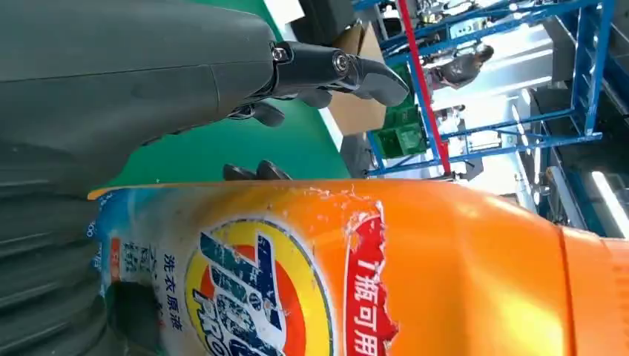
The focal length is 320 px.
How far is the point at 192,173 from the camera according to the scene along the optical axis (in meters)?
0.432

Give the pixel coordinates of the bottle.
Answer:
(386, 275)

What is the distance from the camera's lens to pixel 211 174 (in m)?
0.466
